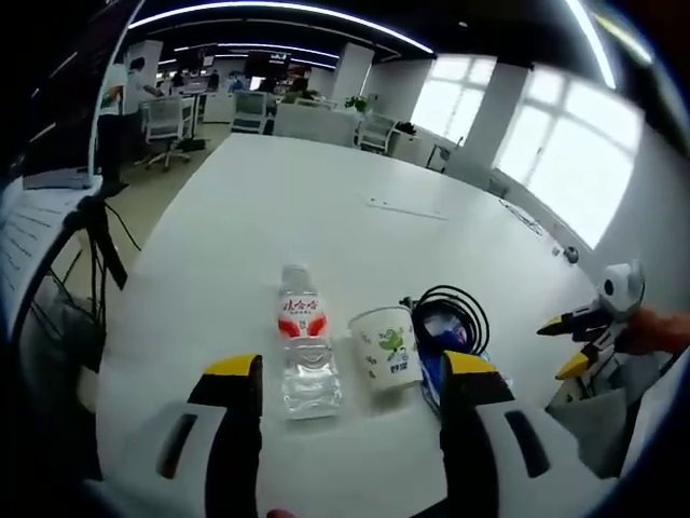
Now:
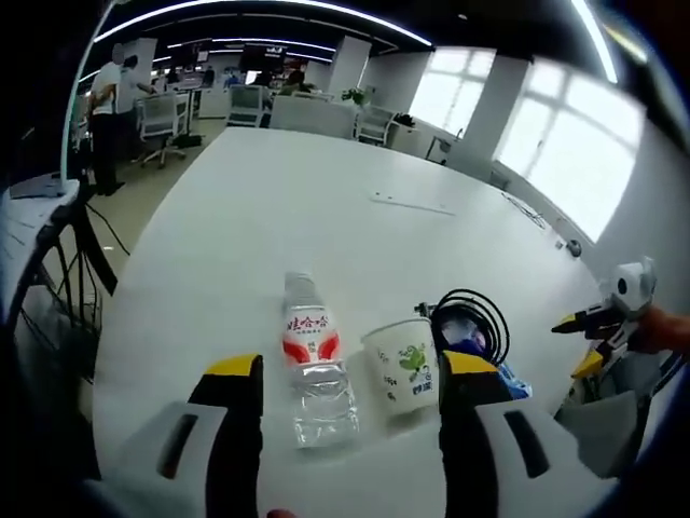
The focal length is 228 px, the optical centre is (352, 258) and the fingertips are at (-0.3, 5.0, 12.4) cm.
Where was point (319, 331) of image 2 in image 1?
[310, 312]
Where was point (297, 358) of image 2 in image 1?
[289, 334]
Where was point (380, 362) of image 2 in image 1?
[362, 343]
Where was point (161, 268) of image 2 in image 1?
[169, 262]
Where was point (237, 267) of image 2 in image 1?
[240, 261]
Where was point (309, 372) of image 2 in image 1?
[299, 348]
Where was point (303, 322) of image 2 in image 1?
[296, 304]
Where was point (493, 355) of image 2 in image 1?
[473, 347]
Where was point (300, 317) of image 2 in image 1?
[294, 300]
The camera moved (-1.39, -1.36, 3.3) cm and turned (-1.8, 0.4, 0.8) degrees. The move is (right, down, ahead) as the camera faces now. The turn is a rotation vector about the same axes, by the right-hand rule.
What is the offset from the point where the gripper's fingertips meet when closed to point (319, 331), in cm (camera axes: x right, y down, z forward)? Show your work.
Same point in image 1: (310, 312)
Lens distortion: small
Corrected for the turn = (310, 312) rotated by (1.8, -0.4, -0.8) degrees = (309, 305)
Shift in y = 305 − 331 = -26 px
Pixels from centre = 305 − 258 = 47 px
Depth = (focal length × move down − pixels from centre × move ahead) / shift = (228 × (-1.36) − 47 × 3.3) / (-26) = (-310.08 − 155.1) / (-26) = -465.18 / (-26) = 17.9 cm
Right of the camera ≈ -2.7 cm
Down from the camera ≈ 6.0 cm
From the fingertips = (right, down, depth) − fingertips = (-2.7, 6.0, 17.9) − (-0.3, 5.0, 12.4) = (-2.4, 1.0, 5.5) cm
Is that point where the fingertips would close? no
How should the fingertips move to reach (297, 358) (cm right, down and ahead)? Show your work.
Same point in image 1: (289, 334)
Lens distortion: too large to triangulate
Depth ≈ 15.4 cm
Right of the camera ≈ -4.1 cm
Down from the camera ≈ 7.5 cm
From the fingertips = (right, down, depth) − fingertips = (-4.1, 7.5, 15.4) − (-0.3, 5.0, 12.4) = (-3.8, 2.5, 3.0) cm
Is that point where the fingertips would close? no
